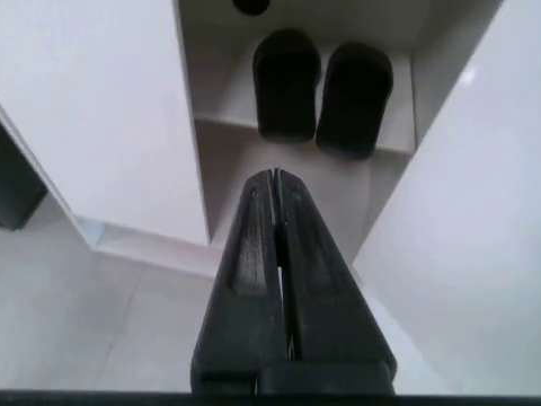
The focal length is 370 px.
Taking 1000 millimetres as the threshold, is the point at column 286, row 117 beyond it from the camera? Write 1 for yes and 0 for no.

0

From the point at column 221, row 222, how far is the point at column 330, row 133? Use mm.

roughly 277 millimetres

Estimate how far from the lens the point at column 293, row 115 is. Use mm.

roughly 482 millimetres

